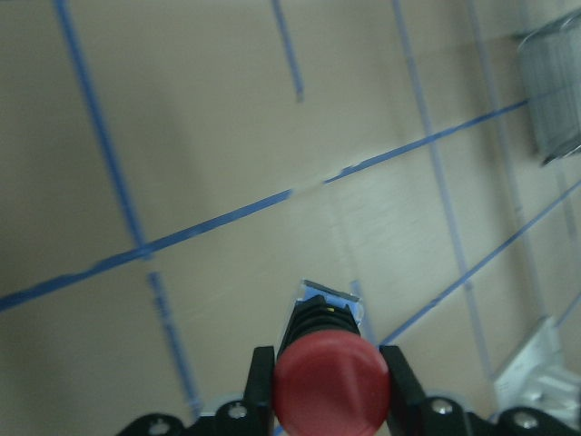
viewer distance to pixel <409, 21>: 26.8 in
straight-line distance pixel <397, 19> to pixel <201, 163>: 16.8 in
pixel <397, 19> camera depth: 26.1 in
